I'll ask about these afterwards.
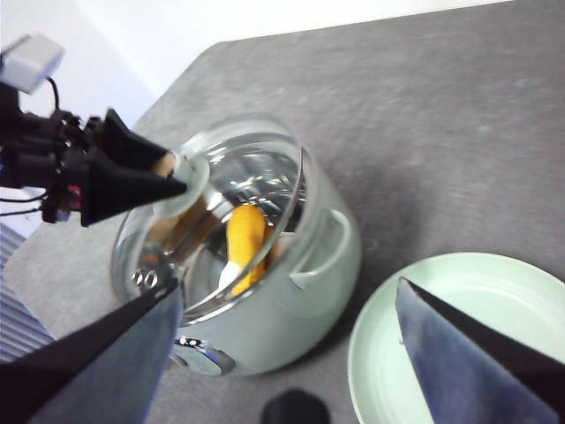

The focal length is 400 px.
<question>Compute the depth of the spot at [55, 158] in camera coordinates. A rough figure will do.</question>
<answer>34 centimetres</answer>
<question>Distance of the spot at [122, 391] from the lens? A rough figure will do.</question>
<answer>9 centimetres</answer>
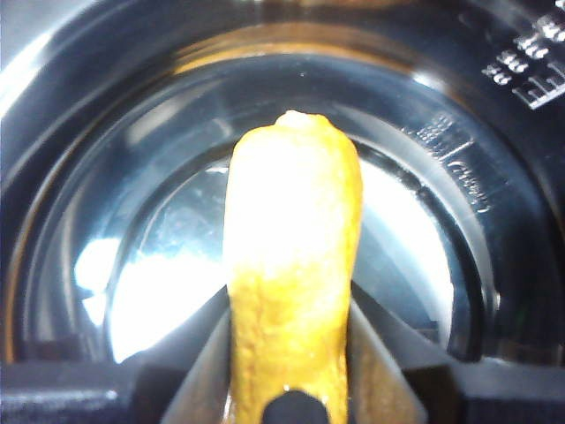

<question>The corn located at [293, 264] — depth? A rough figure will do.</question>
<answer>10 centimetres</answer>
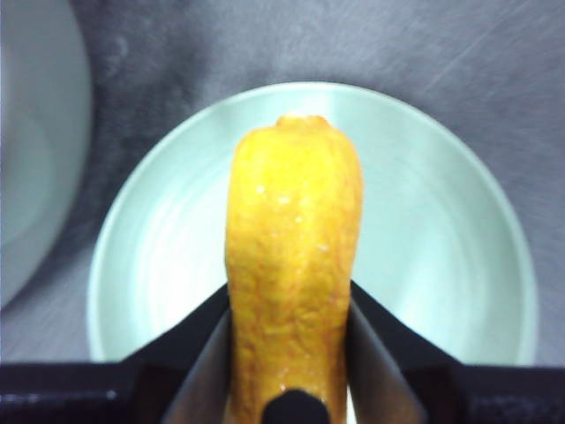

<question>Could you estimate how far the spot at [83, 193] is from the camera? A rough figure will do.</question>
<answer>21 centimetres</answer>
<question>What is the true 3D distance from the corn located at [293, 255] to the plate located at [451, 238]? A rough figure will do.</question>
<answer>14 centimetres</answer>
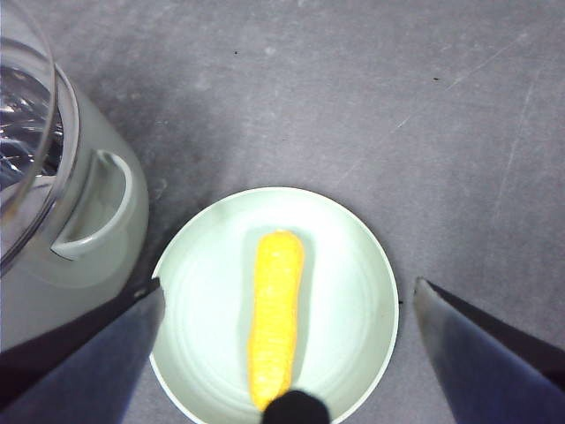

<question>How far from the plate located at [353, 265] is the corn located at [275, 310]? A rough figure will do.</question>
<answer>8 centimetres</answer>
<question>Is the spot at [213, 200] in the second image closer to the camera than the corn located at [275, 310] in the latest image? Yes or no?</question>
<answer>yes</answer>
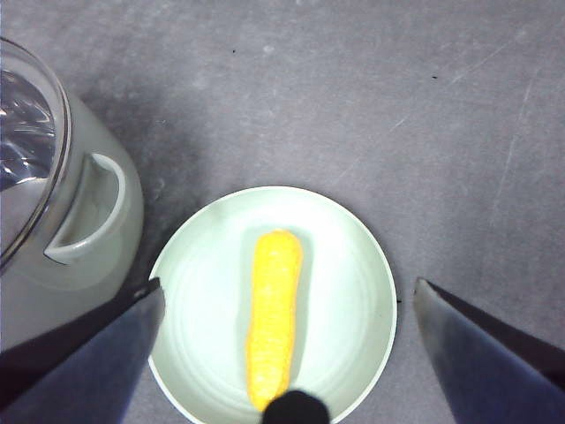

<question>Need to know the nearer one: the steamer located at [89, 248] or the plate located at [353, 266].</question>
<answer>the steamer</answer>
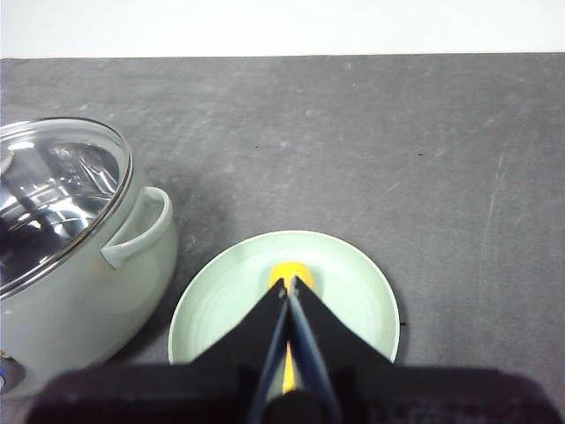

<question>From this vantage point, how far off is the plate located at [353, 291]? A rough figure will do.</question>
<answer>38 centimetres</answer>
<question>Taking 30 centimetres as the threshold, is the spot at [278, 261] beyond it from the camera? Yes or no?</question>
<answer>yes</answer>
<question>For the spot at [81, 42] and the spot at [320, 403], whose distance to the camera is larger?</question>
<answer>the spot at [81, 42]</answer>
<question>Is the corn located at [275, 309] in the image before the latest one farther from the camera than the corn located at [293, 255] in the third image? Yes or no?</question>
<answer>yes</answer>
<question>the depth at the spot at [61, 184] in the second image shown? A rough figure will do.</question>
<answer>14 centimetres</answer>
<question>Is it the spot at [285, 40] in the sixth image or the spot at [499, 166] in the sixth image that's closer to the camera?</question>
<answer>the spot at [499, 166] in the sixth image</answer>
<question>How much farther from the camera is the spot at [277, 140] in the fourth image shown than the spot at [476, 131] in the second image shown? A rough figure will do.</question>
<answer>26 centimetres</answer>
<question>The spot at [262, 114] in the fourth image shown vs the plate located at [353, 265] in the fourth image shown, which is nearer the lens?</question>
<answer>the plate located at [353, 265] in the fourth image shown</answer>
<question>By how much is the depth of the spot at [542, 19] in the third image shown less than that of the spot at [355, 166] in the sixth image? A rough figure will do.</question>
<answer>30 centimetres</answer>
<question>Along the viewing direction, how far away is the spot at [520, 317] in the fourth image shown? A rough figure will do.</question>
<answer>32 centimetres</answer>
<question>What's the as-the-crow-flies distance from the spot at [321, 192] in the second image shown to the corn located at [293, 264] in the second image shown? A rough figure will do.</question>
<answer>2 centimetres</answer>
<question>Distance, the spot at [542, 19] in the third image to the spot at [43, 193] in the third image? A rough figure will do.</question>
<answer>26 centimetres</answer>
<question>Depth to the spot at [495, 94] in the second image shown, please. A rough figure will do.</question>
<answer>13 centimetres</answer>
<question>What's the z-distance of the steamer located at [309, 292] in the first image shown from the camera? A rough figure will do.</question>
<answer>35 centimetres</answer>
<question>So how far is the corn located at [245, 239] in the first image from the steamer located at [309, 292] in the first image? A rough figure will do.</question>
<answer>12 centimetres</answer>
